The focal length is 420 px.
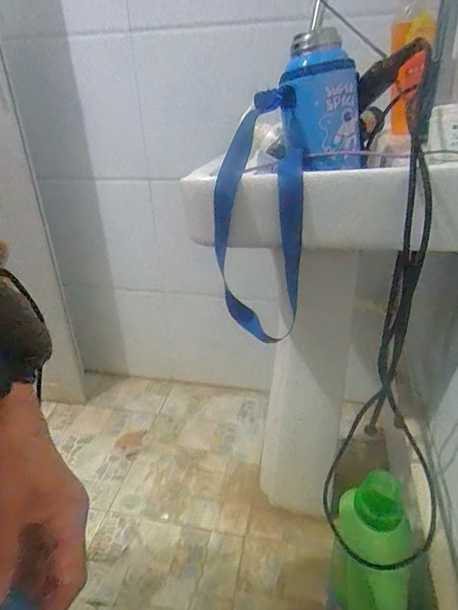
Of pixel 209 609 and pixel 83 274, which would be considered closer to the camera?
pixel 209 609

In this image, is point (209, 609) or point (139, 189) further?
point (139, 189)

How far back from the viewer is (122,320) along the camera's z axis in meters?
1.225

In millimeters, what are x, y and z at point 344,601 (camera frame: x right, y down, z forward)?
(195, 501, 705)

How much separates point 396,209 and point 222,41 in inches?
20.57

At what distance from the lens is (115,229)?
1119 mm

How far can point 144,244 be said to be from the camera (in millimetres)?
1103

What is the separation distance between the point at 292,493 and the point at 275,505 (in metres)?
0.049

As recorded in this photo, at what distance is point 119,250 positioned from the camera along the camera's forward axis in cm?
113.7

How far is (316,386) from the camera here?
70.2cm

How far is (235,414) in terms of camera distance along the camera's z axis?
1.143 meters

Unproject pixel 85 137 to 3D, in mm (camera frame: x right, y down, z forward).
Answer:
(-355, -415, 1036)

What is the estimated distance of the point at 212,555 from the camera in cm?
79.4

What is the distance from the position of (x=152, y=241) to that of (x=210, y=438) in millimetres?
529

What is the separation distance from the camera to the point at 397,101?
515 mm

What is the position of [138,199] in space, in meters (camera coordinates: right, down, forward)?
(-0.225, -0.264, 1.042)

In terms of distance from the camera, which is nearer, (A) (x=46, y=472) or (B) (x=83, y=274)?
(A) (x=46, y=472)

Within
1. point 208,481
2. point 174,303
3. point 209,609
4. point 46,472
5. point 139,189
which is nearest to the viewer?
point 46,472

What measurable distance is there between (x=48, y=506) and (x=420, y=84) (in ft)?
1.736

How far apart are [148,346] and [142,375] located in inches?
4.09

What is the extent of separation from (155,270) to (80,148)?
0.355 m

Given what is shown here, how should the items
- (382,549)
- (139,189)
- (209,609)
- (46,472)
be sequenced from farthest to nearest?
1. (139,189)
2. (209,609)
3. (382,549)
4. (46,472)

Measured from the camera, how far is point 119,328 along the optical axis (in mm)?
1244
